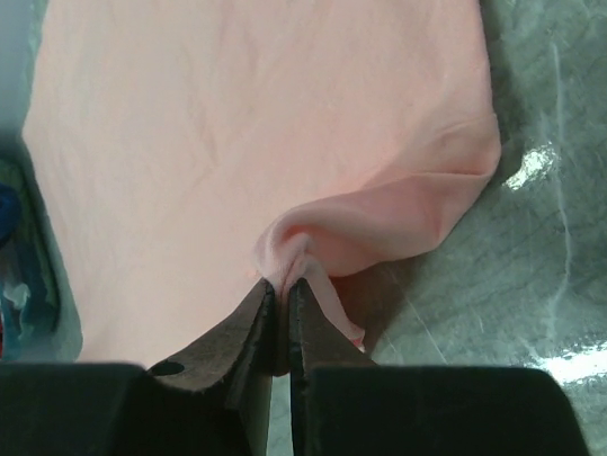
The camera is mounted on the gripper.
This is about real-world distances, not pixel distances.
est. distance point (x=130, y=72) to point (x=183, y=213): 13.9 cm.
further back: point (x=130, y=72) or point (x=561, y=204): Point (x=130, y=72).
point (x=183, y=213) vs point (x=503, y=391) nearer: Point (x=503, y=391).
